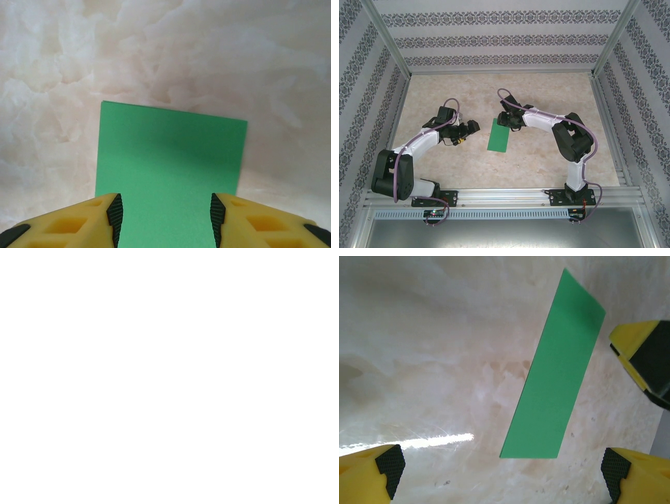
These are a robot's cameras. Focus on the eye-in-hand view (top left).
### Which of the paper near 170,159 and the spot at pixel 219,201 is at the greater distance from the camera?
The paper near 170,159

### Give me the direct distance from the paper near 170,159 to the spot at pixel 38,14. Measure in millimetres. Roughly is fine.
150mm

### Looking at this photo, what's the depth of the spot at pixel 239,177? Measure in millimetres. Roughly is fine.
113mm

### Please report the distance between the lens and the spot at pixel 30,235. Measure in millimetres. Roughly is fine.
60mm

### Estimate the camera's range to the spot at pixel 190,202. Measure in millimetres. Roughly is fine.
125mm

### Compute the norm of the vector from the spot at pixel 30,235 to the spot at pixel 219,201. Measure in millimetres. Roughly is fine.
65mm

